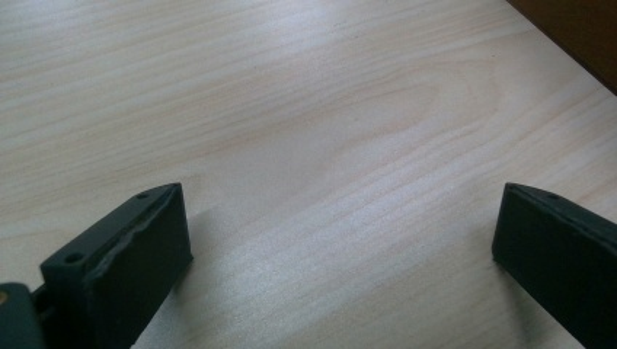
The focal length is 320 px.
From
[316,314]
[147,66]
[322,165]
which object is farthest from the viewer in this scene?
[147,66]

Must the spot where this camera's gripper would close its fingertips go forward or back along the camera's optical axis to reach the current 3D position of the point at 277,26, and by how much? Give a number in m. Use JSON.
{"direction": "forward", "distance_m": 0.028}

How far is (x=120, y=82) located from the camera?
126mm

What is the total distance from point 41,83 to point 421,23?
0.533 feet

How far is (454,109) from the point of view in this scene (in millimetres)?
120

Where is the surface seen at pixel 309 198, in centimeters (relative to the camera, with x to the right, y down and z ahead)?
(0.1, 0.8, 10.3)

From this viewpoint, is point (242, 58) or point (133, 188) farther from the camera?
point (242, 58)

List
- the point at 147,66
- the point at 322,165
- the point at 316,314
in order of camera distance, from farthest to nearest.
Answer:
1. the point at 147,66
2. the point at 322,165
3. the point at 316,314

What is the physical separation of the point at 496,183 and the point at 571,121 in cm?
4.4

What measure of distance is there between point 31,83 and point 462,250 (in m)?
0.172

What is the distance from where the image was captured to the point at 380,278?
3.61 inches

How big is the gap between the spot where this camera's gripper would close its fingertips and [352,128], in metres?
0.024

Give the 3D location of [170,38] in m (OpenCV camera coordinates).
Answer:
(-0.060, -0.059, 0.137)

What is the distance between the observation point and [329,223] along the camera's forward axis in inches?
3.92

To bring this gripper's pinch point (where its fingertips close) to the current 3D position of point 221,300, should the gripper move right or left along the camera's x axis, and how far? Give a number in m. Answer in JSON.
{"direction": "left", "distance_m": 0.035}

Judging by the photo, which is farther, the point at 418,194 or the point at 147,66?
the point at 147,66

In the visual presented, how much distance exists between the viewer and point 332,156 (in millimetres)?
111

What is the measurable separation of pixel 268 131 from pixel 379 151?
4.0cm

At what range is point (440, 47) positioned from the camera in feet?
0.443

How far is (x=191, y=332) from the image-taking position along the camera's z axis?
0.281 ft

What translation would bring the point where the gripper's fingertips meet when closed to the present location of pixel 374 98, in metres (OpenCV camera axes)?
(0.016, -0.036, 0.010)

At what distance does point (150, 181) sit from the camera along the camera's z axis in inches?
4.18

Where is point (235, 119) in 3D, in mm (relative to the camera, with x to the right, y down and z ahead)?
(-27, -20, 118)

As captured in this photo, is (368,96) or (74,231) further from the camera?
(368,96)

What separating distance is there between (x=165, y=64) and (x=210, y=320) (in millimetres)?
102

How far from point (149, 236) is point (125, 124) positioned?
0.069m

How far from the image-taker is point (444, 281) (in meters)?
0.092
